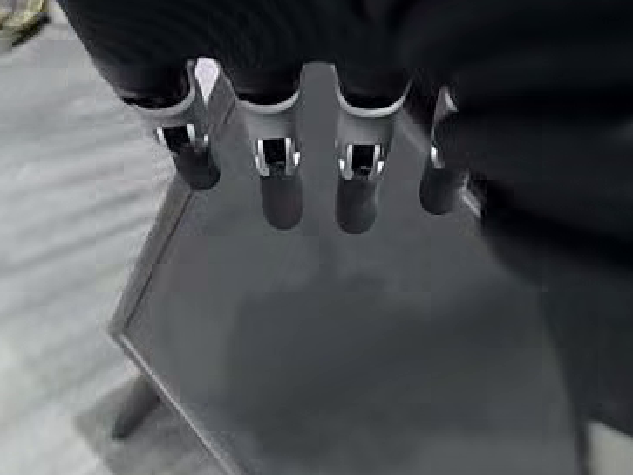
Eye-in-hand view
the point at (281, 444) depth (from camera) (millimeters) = 410
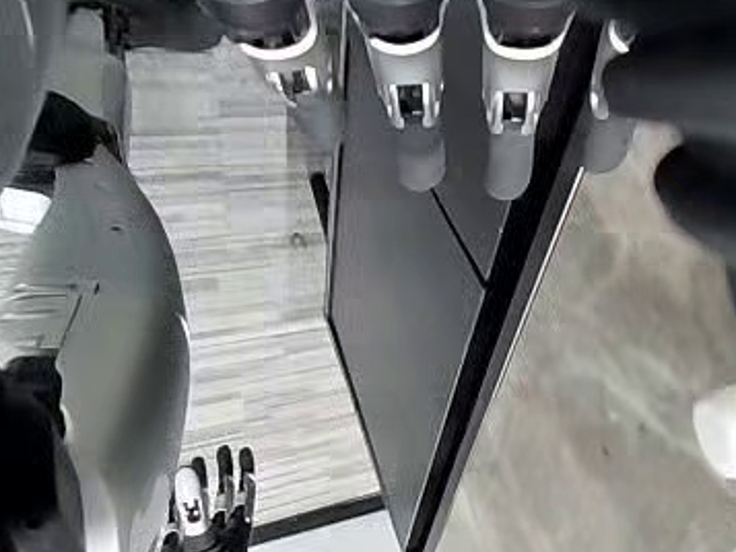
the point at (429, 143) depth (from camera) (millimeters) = 175
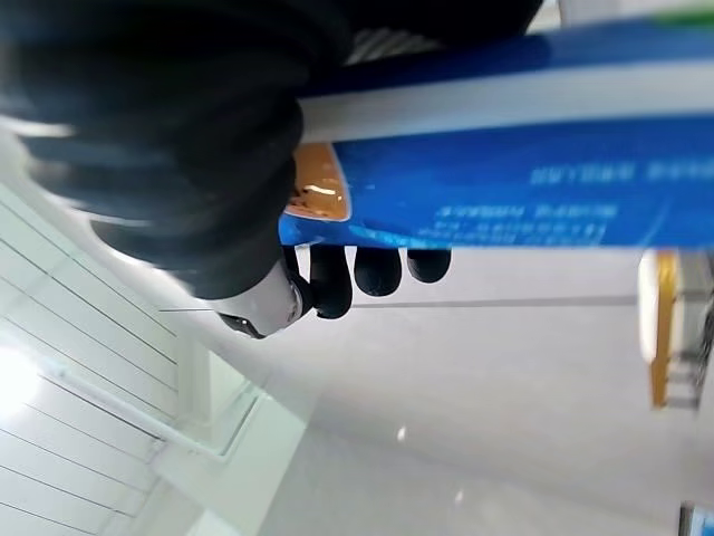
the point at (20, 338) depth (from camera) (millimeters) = 1588
